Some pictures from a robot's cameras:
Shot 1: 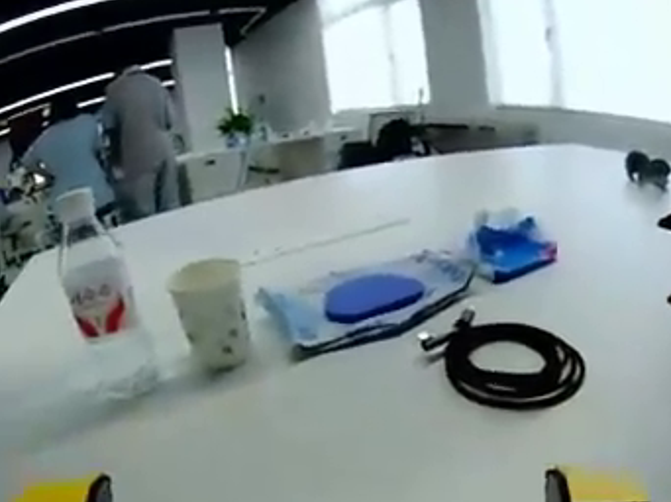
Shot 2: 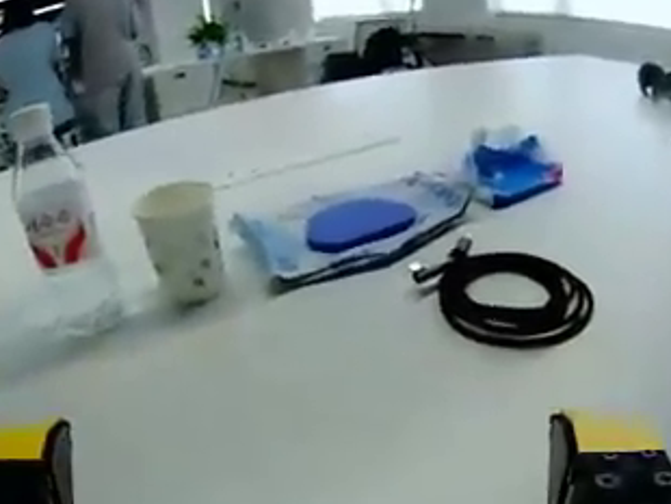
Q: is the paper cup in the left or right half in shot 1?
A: Left.
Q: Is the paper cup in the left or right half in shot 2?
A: Left.
